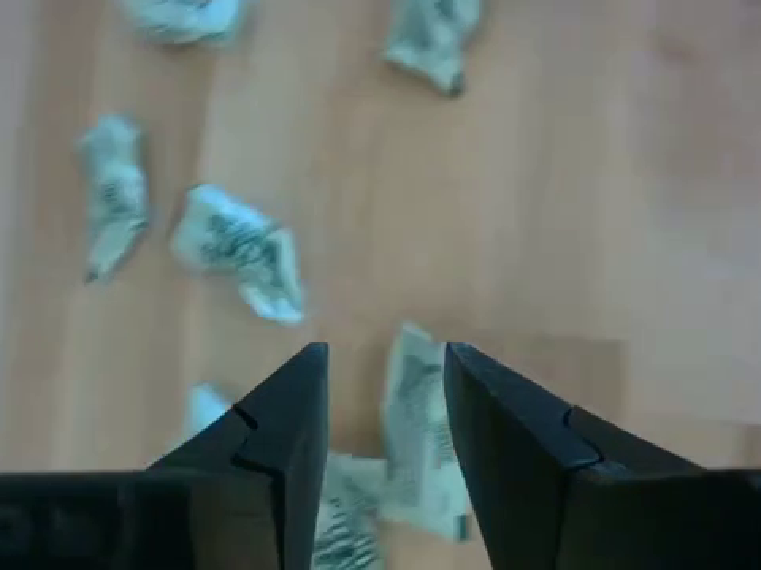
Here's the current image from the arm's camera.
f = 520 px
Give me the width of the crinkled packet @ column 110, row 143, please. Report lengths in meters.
0.020
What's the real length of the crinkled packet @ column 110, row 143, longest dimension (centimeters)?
4.8
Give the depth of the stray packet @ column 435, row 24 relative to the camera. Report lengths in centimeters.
15.1
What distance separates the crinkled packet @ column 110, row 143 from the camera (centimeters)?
16.6
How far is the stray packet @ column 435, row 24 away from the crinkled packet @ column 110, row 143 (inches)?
4.3
